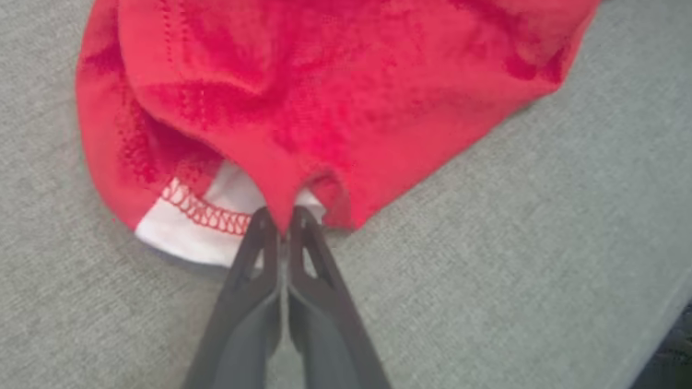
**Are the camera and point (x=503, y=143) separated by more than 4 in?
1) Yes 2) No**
1

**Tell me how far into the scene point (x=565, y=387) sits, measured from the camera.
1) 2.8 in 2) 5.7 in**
2

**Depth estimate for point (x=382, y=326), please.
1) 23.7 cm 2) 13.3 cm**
2

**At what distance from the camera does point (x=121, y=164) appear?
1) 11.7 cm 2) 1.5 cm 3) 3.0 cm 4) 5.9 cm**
1

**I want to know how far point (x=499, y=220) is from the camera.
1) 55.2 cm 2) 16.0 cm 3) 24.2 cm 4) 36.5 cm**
2

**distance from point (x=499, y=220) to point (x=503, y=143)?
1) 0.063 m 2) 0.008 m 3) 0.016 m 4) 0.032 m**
4

